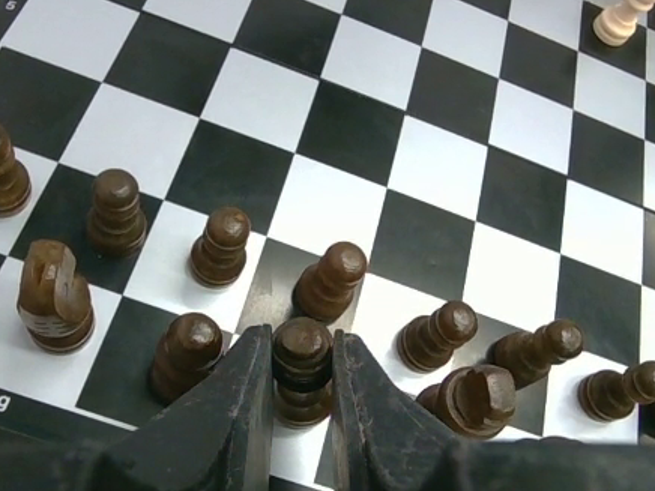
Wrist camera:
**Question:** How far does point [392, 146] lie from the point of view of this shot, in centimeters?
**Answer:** I'd estimate 21.9 centimeters.

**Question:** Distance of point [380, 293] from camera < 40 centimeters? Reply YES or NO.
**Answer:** YES

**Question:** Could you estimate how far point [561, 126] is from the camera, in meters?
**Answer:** Somewhere near 0.246 meters.

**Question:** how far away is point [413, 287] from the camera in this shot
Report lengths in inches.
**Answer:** It's 7.8 inches away.

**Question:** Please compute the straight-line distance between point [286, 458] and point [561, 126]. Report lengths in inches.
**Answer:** 6.3 inches

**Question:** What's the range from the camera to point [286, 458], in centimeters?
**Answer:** It's roughly 16.6 centimeters from the lens.

